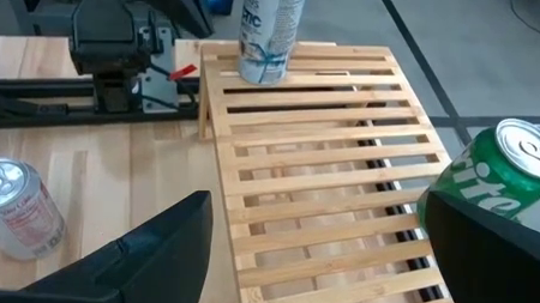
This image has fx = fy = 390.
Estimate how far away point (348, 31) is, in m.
2.357
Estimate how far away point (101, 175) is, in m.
0.512
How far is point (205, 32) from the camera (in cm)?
31.0
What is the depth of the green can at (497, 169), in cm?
27.2
